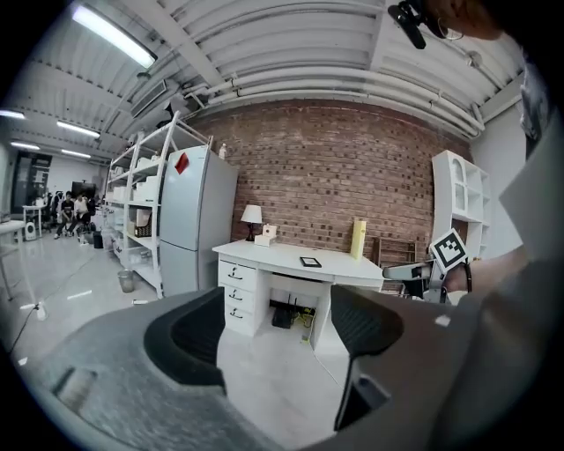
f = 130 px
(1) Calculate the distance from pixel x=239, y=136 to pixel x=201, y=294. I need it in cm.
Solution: about 184.9 centimeters
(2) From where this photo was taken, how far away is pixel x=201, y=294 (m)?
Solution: about 0.063 meters
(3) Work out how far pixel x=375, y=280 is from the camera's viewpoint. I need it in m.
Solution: about 0.677 meters
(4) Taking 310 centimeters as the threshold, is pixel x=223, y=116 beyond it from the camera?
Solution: no
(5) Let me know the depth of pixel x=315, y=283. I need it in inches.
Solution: about 47.1 inches
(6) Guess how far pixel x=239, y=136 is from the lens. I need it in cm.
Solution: about 144.3 centimeters
